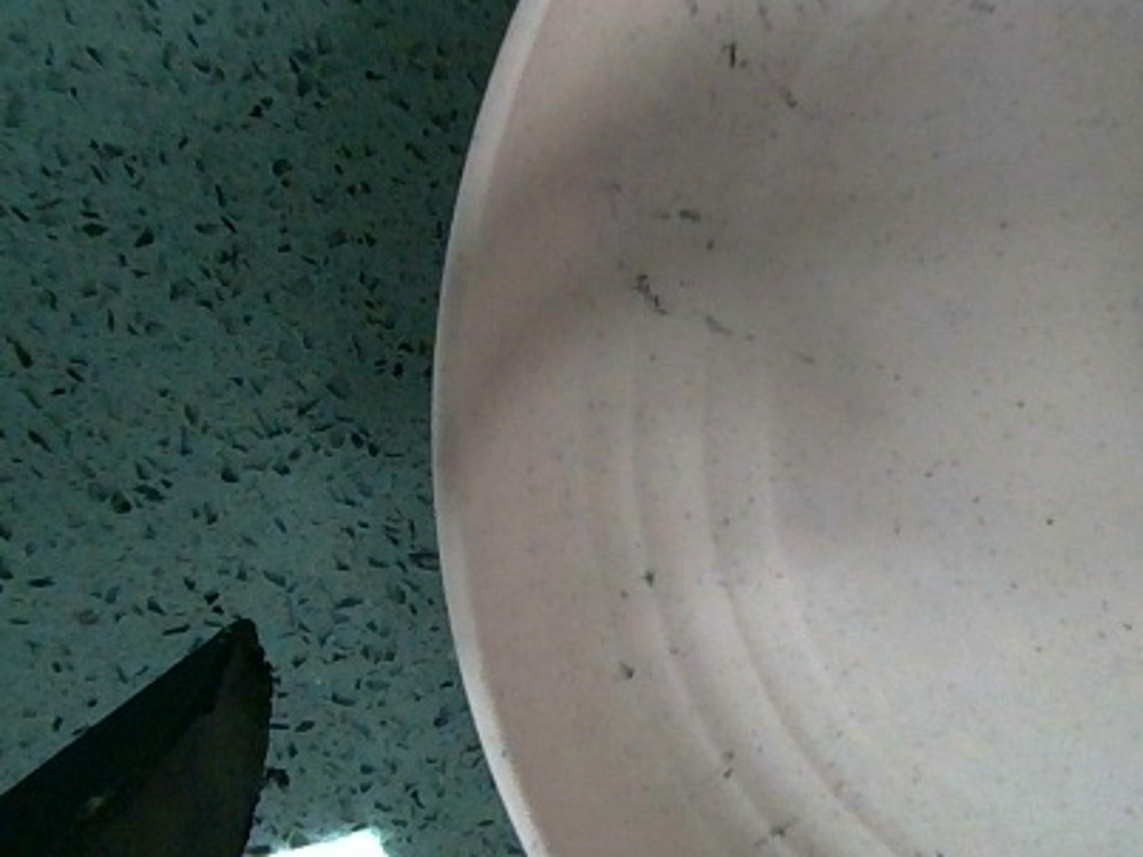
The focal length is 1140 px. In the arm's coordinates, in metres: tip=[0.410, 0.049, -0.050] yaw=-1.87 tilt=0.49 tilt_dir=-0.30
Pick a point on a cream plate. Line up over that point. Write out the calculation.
Cream plate: pixel (994, 282)
Where the gripper would land: (698, 590)
Error right in the picture ~ 0.036 m
Error up in the picture ~ 0.038 m
Picture right, in the arm's axes = (cos(yaw), sin(yaw)) = (cos(-1.87), sin(-1.87)) = (-0.295, -0.956)
Picture up, in the arm's axes = (-sin(yaw), cos(yaw)) = (0.956, -0.295)
Move = error right * picture right + error up * picture up = 0.036 * (-0.295, -0.956) + 0.038 * (0.956, -0.295) = (0.026, -0.046) m
Target = tip + move = (0.410, 0.049) + (0.026, -0.046) = (0.436, 0.003) m
Length of the move = sqrt(0.026**2 + (-0.046)**2) = 0.053 m
Already lined up (within 0.02 m)? 0.053 >= 0.02, so no
